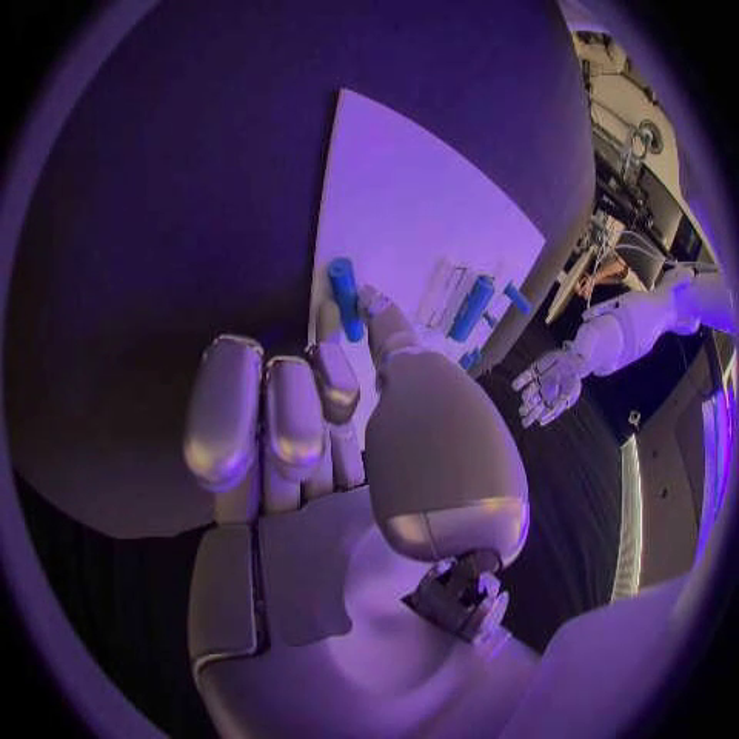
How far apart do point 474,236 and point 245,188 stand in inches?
7.18

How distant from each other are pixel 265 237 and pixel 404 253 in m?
0.092

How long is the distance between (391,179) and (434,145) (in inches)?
1.36

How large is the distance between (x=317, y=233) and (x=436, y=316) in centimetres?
13.2

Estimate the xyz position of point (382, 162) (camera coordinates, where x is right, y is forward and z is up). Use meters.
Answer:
(0.009, 0.088, 0.086)

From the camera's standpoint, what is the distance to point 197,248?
71 mm

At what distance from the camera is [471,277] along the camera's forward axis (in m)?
0.172

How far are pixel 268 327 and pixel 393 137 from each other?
112 mm

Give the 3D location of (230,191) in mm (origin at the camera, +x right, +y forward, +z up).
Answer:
(-57, 65, 61)

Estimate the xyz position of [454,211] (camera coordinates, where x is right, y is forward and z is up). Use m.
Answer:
(0.069, 0.132, 0.096)

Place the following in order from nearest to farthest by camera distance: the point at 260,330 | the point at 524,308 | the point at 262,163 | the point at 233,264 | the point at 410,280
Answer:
the point at 262,163 < the point at 233,264 < the point at 260,330 < the point at 410,280 < the point at 524,308

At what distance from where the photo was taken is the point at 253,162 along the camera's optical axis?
0.063 metres

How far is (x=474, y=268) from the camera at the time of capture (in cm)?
19.3

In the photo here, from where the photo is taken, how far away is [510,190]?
142 millimetres

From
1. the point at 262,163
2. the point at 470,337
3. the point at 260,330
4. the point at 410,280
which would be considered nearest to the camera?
the point at 262,163

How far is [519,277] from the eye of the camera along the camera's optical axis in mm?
277

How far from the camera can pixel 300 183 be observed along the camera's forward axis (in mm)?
80

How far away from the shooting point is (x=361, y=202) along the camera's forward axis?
98mm

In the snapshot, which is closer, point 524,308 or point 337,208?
point 337,208

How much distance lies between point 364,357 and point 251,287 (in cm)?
11.3

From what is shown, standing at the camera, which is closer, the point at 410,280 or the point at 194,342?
the point at 194,342

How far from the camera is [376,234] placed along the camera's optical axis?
4.55 inches
